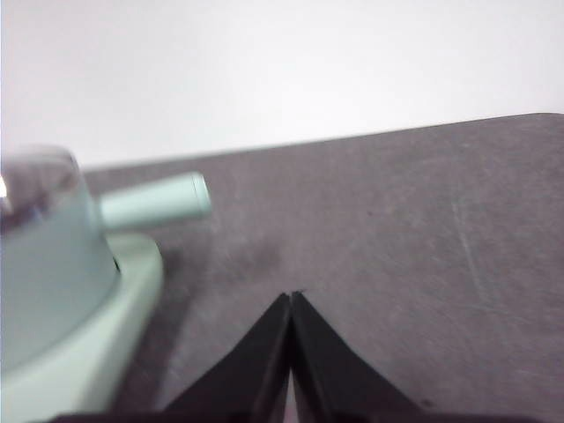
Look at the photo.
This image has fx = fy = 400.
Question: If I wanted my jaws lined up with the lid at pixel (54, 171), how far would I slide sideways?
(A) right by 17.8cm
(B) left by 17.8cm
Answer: B

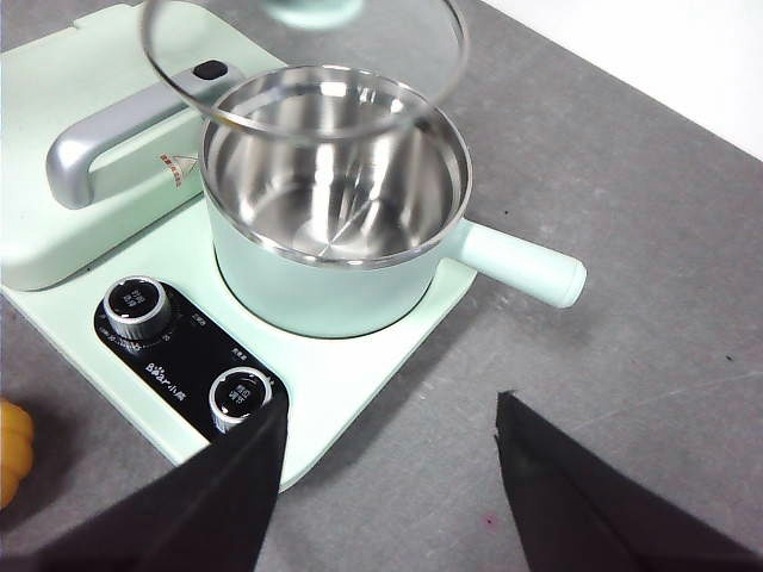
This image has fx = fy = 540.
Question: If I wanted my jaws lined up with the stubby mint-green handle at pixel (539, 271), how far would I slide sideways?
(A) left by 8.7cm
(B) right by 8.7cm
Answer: B

